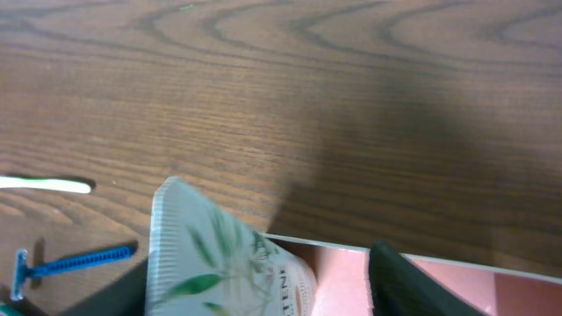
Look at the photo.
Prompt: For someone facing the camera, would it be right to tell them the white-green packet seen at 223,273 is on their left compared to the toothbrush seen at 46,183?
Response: yes

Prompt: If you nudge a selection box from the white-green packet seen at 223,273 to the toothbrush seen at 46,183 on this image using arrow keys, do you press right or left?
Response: left

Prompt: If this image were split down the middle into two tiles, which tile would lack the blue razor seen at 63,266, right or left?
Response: right

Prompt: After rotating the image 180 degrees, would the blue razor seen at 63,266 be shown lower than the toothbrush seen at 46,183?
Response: no

